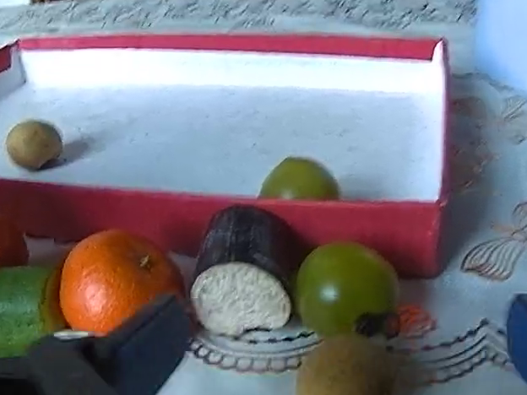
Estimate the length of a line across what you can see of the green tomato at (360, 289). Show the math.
True size ~ 3.3 cm
Endpoints: (296, 289), (398, 289)
Apparent size = 398 - 296 = 102 px
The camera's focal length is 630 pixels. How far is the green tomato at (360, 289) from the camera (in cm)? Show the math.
Distance = focal length * true size / apparent size = 630 * 3.3 / 102 = 20.4 cm
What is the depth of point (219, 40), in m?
0.410
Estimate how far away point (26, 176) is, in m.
0.309
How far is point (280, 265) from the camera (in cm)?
20.4
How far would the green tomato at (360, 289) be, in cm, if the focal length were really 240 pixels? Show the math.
Distance = focal length * true size / apparent size = 240 * 3.3 / 102 = 7.8 cm
